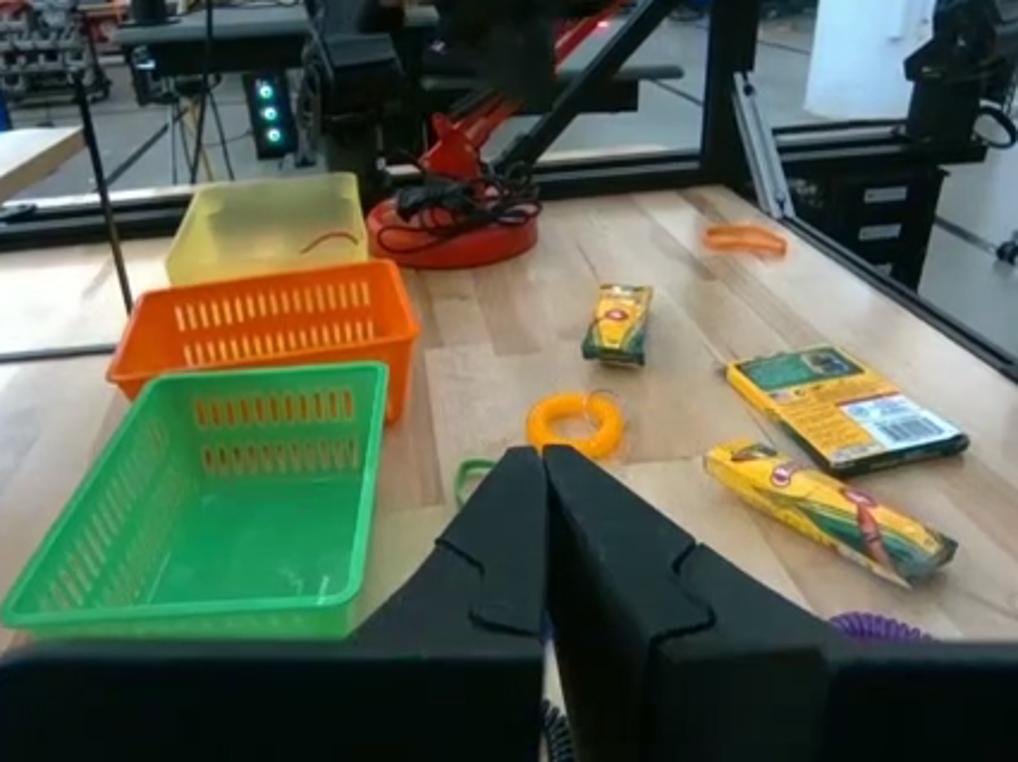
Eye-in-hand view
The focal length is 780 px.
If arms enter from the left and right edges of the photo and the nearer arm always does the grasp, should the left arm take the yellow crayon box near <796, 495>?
No.

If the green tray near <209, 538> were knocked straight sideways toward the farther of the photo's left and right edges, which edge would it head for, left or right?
Right.

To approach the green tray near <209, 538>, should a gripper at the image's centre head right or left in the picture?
Left.

